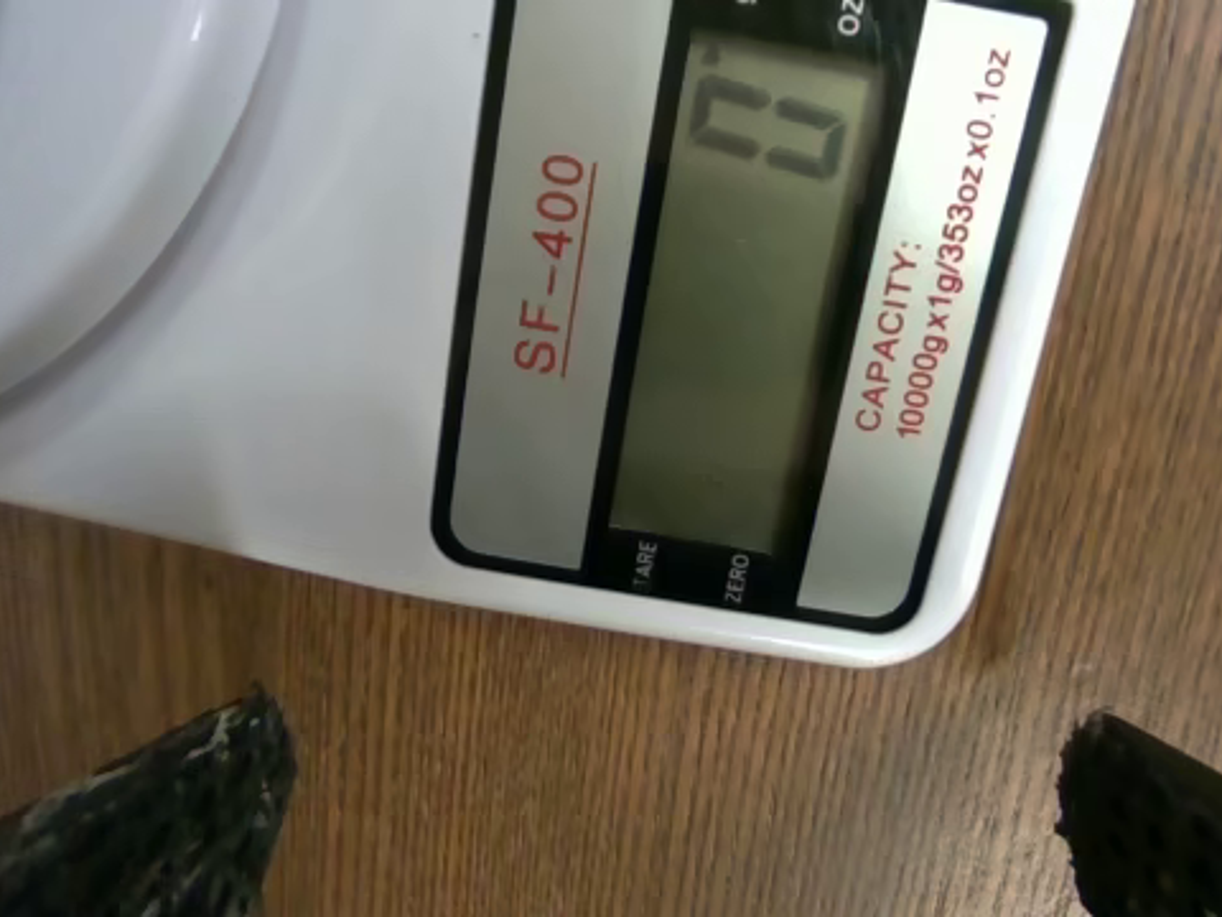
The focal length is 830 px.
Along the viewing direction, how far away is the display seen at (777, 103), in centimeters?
8.3

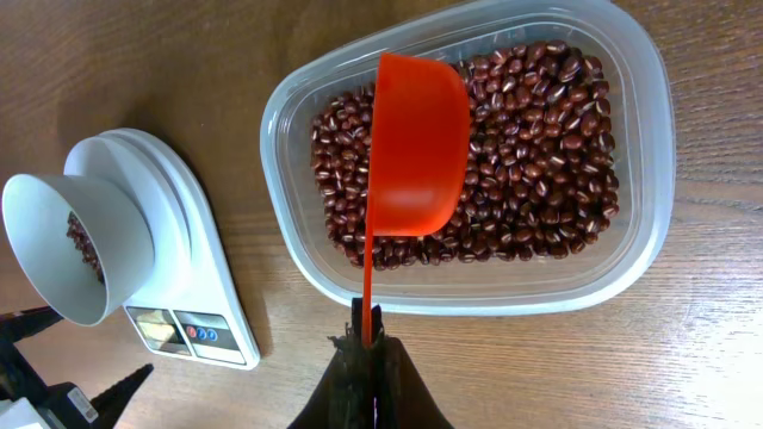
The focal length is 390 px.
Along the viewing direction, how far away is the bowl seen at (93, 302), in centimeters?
31.9

